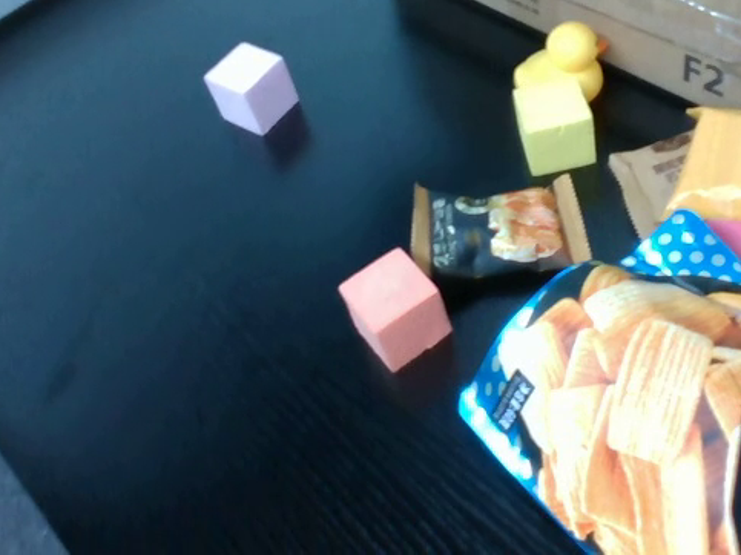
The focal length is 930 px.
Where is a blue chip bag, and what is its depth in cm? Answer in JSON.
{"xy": [537, 402], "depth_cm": 38.9}
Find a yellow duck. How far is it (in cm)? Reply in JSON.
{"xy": [571, 52], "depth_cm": 52.8}
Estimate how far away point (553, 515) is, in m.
0.389
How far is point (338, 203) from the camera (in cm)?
52.6
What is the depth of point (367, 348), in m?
0.459
